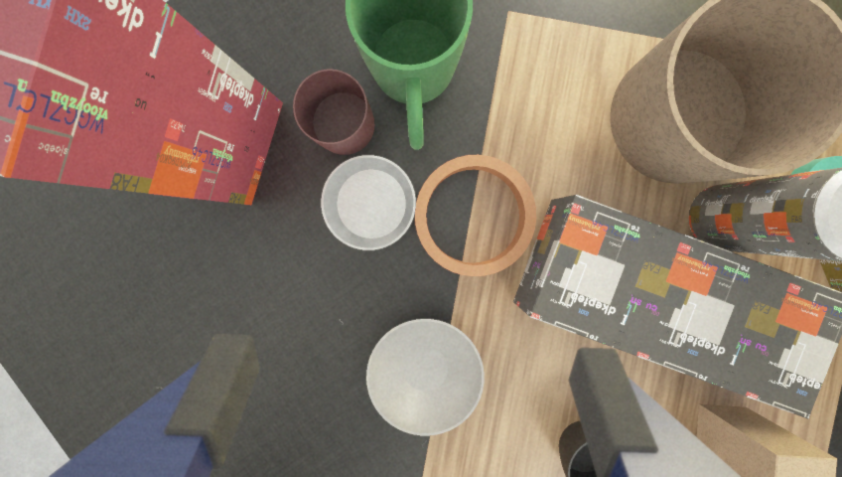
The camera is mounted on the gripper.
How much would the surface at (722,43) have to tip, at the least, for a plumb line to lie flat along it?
2 degrees
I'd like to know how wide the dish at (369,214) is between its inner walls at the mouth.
7 cm
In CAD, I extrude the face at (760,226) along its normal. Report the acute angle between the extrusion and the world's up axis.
90 degrees
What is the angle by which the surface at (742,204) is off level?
90 degrees
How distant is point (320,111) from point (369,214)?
9 cm
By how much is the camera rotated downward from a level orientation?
88 degrees
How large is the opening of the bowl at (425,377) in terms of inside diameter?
9 cm
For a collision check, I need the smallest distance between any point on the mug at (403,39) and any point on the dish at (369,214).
2 cm
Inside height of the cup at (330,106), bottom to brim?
5 cm
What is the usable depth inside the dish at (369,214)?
2 cm
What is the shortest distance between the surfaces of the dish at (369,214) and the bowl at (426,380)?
6 cm
